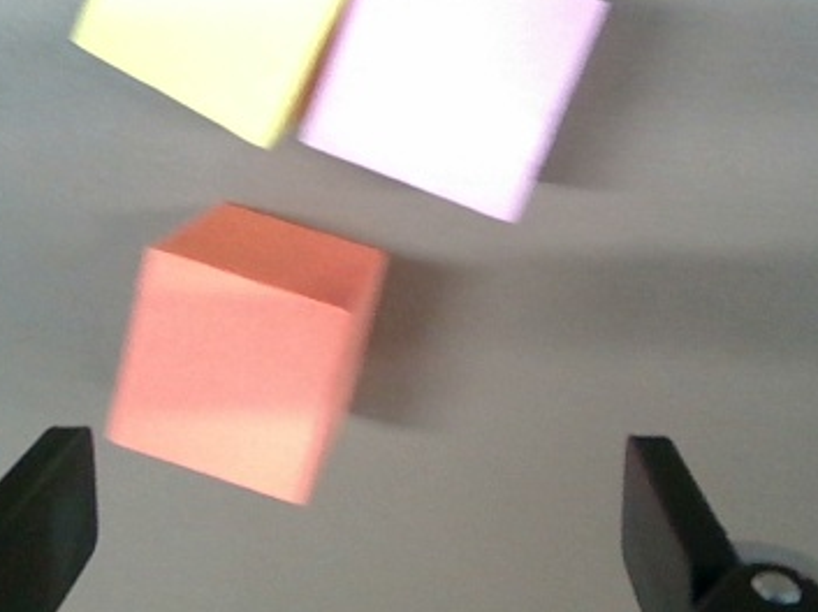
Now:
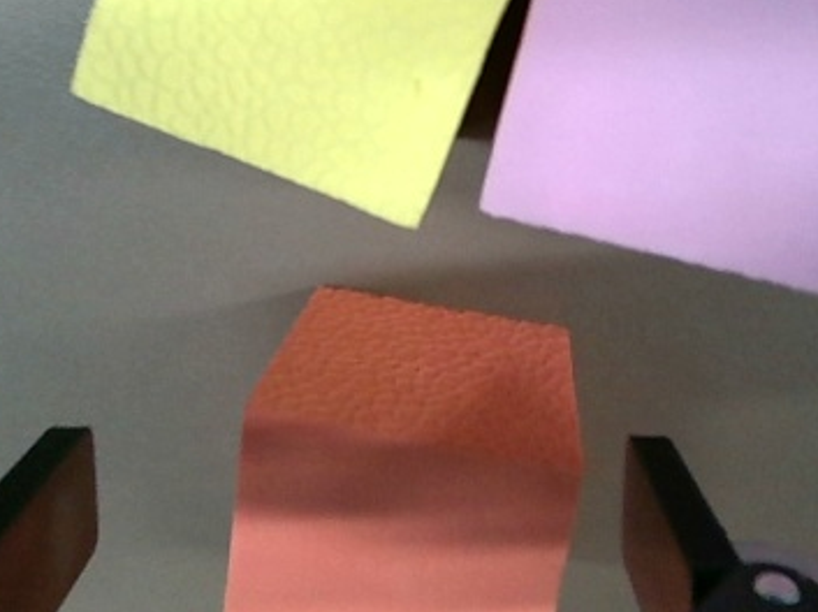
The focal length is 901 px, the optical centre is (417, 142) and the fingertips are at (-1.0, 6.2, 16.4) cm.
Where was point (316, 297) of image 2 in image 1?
[218, 207]
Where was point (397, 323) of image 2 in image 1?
[265, 228]
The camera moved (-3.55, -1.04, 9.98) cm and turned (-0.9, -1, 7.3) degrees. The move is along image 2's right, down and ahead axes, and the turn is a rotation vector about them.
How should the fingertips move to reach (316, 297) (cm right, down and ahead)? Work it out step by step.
Match in image 1: (218, 207)
Lens distortion: small
Without the rotation = (218, 207) rotated by (0.9, 1, -7.3) degrees = (244, 216)
Shift in y = 216 − 297 = -81 px
Pixels from centre = 216 − 142 = 74 px
Depth = (focal length × move down − pixels from centre × move ahead) / shift = (901 × (-1.04) − 74 × 9.98) / (-81) = (-937.04 − 738.52) / (-81) = -1675.56 / (-81) = 20.7 cm
Right of the camera = (x − centre x) × depth / focal length = (316 − 417) × 20.7 / 901 = -2.3 cm
Down from the camera = (y − centre y) × depth / focal length = (297 − 142) × 20.7 / 901 = 3.6 cm
Offset = (right, down, depth) − fingertips = (-2.3, 3.6, 20.7) − (-1.0, 6.2, 16.4) = (-1.3, -2.6, 4.3) cm
Between the fingers? no
